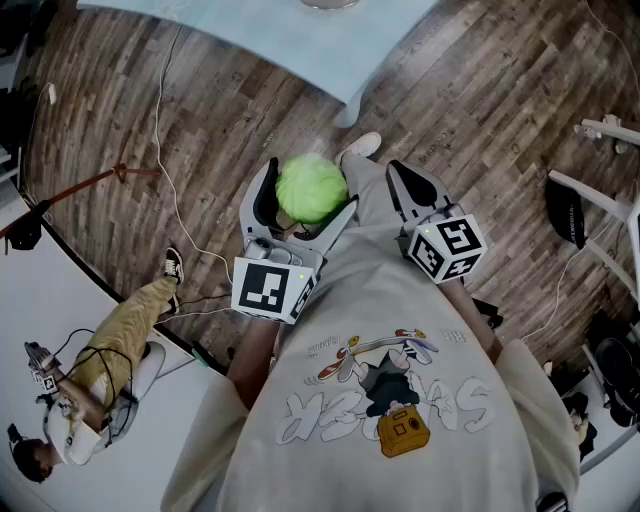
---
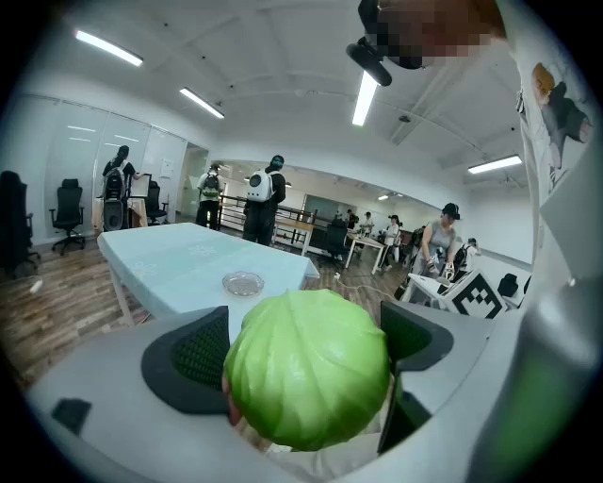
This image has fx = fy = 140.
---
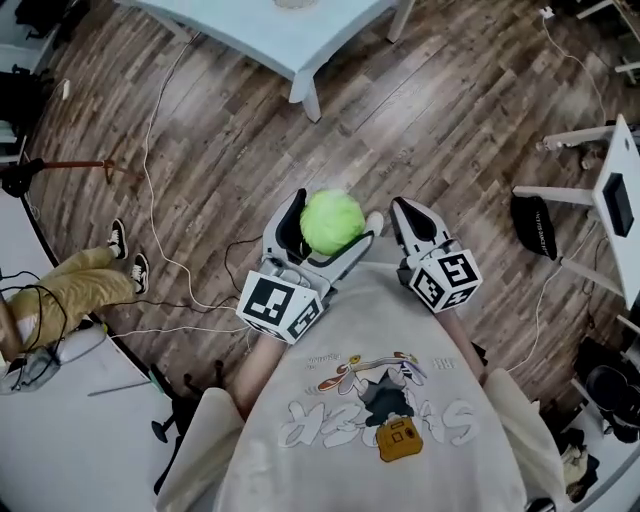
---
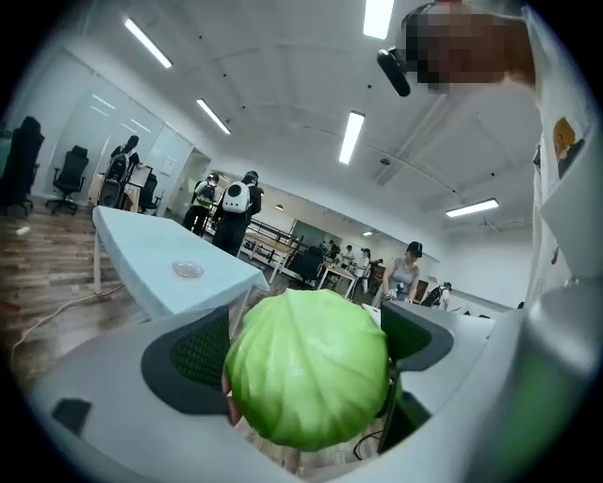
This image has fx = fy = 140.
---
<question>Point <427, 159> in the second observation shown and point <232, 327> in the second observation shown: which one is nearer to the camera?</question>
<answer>point <232, 327> in the second observation shown</answer>
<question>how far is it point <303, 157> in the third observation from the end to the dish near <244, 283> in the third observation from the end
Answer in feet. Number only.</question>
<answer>12.5</answer>
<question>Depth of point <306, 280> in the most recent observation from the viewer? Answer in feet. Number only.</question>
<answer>12.2</answer>
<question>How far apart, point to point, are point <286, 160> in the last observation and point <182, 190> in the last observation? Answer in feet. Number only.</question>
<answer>12.6</answer>
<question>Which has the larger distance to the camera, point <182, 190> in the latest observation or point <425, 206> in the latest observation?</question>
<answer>point <182, 190> in the latest observation</answer>
